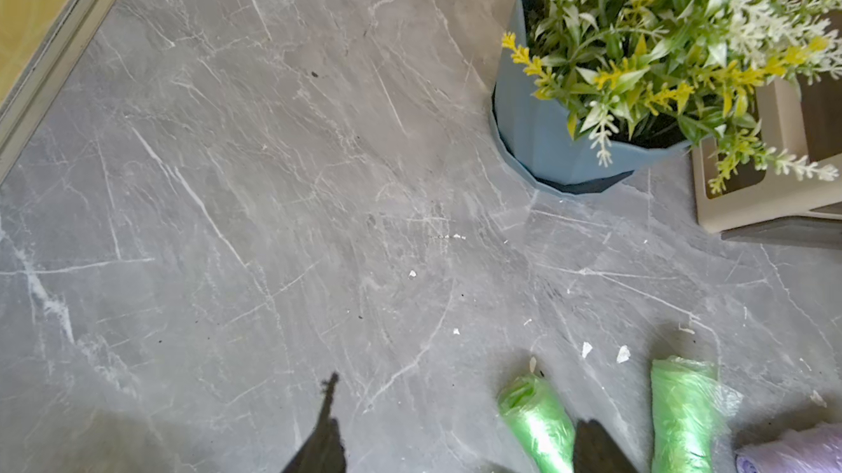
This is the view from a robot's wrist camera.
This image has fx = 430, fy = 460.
**Loading items starting from the right side of the image, is the stored lilac roll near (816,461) loaded after or before the potted plant?
A) before
B) after**
A) before

**Along the camera's left-right direction, which way would the potted plant have to move to get closer to the stored lilac roll: left or right?
A) right
B) left**
A) right

**With one ping from a sonar on the camera, would it pick up the echo off the stored lilac roll before the one off the potted plant?
A) no
B) yes**
A) no

**If the stored lilac roll is ranked as less distant from the camera than the potted plant, is that ranking wrong or correct?
A) correct
B) wrong**
B) wrong

